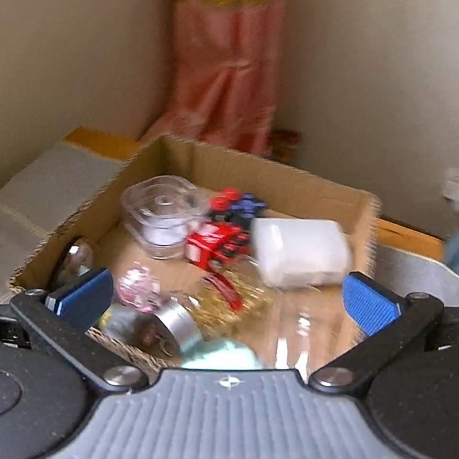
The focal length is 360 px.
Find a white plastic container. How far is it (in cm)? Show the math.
Pixel: (296, 253)
Opposite edges: (254, 253), (350, 253)
Apparent size = 350 - 254 = 96 px
Physical size ≈ 9.2 cm
Depth = focal length * physical size / apparent size = 360 * 9.2 / 96 = 34.5 cm
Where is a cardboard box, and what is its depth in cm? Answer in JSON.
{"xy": [293, 192], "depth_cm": 39.7}
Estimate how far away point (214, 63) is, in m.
0.764
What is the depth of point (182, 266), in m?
0.344
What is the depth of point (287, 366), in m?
0.272
